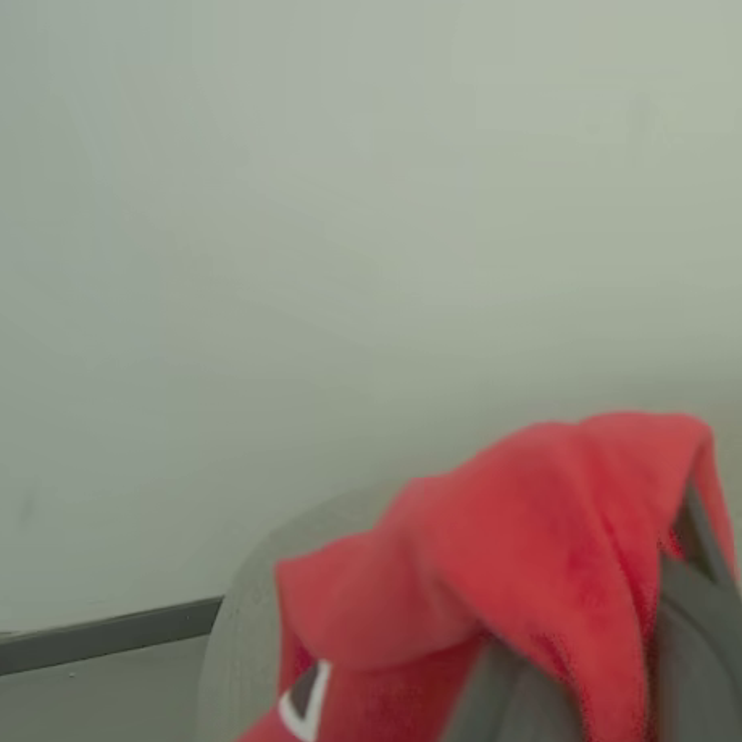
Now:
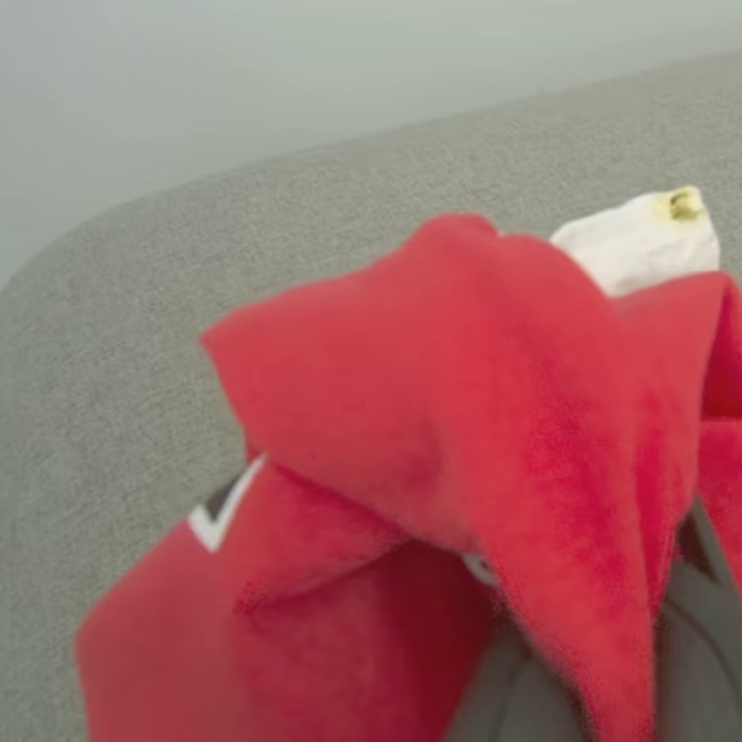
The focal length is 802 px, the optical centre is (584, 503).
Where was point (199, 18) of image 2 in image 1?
[415, 324]
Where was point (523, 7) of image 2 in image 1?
[671, 322]
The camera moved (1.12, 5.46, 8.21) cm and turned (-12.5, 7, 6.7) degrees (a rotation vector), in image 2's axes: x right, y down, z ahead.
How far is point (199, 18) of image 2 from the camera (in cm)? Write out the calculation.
In image 1: (415, 324)
Lens distortion: too large to triangulate
Estimated depth ≈ 53.3 cm
